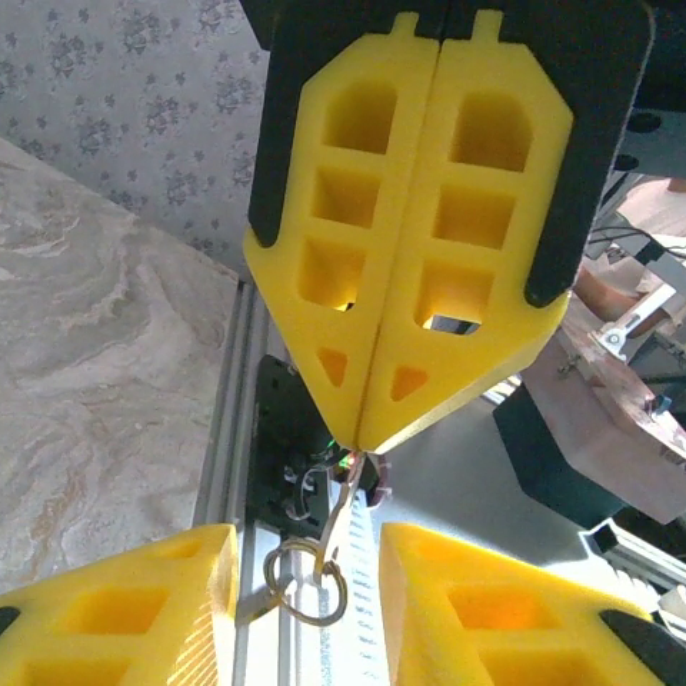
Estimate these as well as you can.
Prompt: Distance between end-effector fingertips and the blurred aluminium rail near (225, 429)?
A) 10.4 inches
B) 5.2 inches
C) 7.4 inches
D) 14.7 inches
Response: D)

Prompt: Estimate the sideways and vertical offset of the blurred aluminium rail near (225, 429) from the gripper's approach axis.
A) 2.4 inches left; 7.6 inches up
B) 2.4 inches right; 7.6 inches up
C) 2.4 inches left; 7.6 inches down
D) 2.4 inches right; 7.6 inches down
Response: C)

